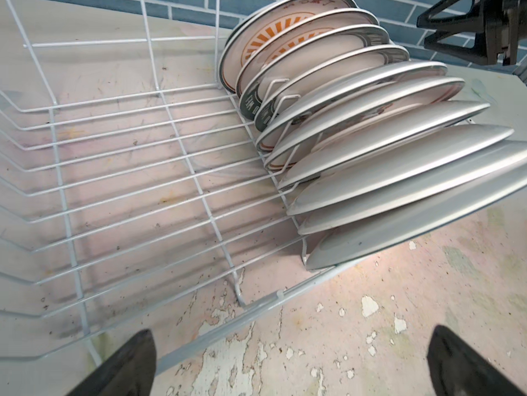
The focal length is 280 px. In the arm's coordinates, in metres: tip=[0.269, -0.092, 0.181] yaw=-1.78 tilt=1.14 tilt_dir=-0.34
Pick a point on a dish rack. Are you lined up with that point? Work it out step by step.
Dish rack: at (91, 205)
Going straight down, the gripper lands at: (227, 381)
Error right in the image ~ -0.146 m
Error up in the image ~ 0.130 m
Image right, in the arm's axes = (cos(yaw), sin(yaw)) = (cos(-1.78), sin(-1.78)) = (-0.208, -0.978)
Image up, in the arm's axes = (-sin(yaw), cos(yaw)) = (0.978, -0.208)
Move = error right * image right + error up * image up = -0.146 * (-0.208, -0.978) + 0.130 * (0.978, -0.208) = (0.158, 0.116) m
New position = tip + move = (0.269, -0.092) + (0.158, 0.116) = (0.427, 0.024) m
Distance to move = sqrt(0.158**2 + 0.116**2) = 0.196 m
Lined up (within 0.02 m)? 0.196 >= 0.02, so no
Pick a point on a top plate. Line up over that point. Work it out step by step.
Top plate: at (280, 15)
Going straight down, the gripper lands at: (227, 381)
Error right in the image ~ 0.001 m
Error up in the image ~ 0.274 m
Image right, in the arm's axes = (cos(yaw), sin(yaw)) = (cos(-1.78), sin(-1.78)) = (-0.208, -0.978)
Image up, in the arm's axes = (-sin(yaw), cos(yaw)) = (0.978, -0.208)
Move = error right * image right + error up * image up = 0.001 * (-0.208, -0.978) + 0.274 * (0.978, -0.208) = (0.268, -0.058) m
New position = tip + move = (0.269, -0.092) + (0.268, -0.058) = (0.537, -0.150) m
Distance to move = sqrt(0.268**2 + (-0.058)**2) = 0.274 m
Lined up before the move (within 0.02 m)? 0.274 >= 0.02, so no
